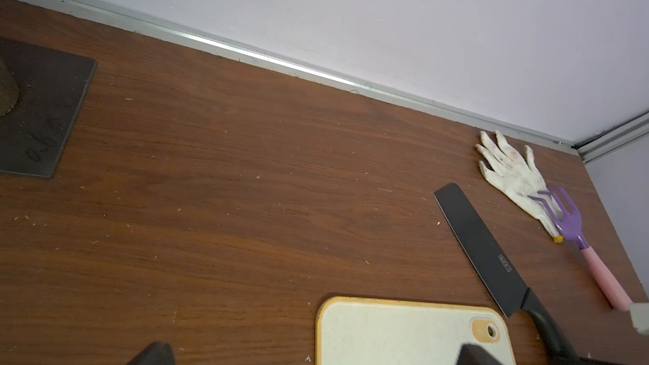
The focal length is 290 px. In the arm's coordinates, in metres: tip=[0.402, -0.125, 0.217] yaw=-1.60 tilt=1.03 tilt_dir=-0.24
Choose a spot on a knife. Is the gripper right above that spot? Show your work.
Knife: at (515, 297)
Spot straight below the gripper: (241, 355)
Error right in the image ≈ 0.361 m
Error up in the image ≈ 0.066 m
Image right, in the arm's axes = (cos(yaw), sin(yaw)) = (cos(-1.60), sin(-1.60)) = (-0.029, -1.000)
Image up, in the arm's axes = (-sin(yaw), cos(yaw)) = (1.000, -0.029)
Move = error right × image right + error up × image up = 0.361 × (-0.029, -1.000) + 0.066 × (1.000, -0.029) = (0.056, -0.363) m
Target = tip + move = (0.402, -0.125) + (0.056, -0.363) = (0.458, -0.488) m
Length of the move = √(0.056² + (-0.363)²) = 0.367 m
Lined up (within 0.02 m)? 0.367 ≥ 0.02, so no
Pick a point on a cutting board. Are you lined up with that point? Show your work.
Cutting board: at (389, 345)
Spot straight below the gripper: (241, 355)
Error right in the image ≈ 0.152 m
Error up in the image ≈ 0.008 m
Image right, in the arm's axes = (cos(yaw), sin(yaw)) = (cos(-1.60), sin(-1.60)) = (-0.029, -1.000)
Image up, in the arm's axes = (-sin(yaw), cos(yaw)) = (1.000, -0.029)
Move = error right × image right + error up × image up = 0.152 × (-0.029, -1.000) + 0.008 × (1.000, -0.029) = (0.004, -0.152) m
Target = tip + move = (0.402, -0.125) + (0.004, -0.152) = (0.406, -0.277) m
Length of the move = √(0.004² + (-0.152)²) = 0.152 m
Lined up (within 0.02 m)? 0.152 ≥ 0.02, so no
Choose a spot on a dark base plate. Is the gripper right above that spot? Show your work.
Dark base plate: at (15, 144)
Spot straight below the gripper: (241, 355)
Error right in the image ≈ -0.229 m
Error up in the image ≈ 0.160 m
Image right, in the arm's axes = (cos(yaw), sin(yaw)) = (cos(-1.60), sin(-1.60)) = (-0.029, -1.000)
Image up, in the arm's axes = (-sin(yaw), cos(yaw)) = (1.000, -0.029)
Move = error right × image right + error up × image up = -0.229 × (-0.029, -1.000) + 0.160 × (1.000, -0.029) = (0.167, 0.224) m
Target = tip + move = (0.402, -0.125) + (0.167, 0.224) = (0.569, 0.099) m
Length of the move = √(0.167² + 0.224²) = 0.279 m
Lined up (within 0.02 m)? 0.279 ≥ 0.02, so no
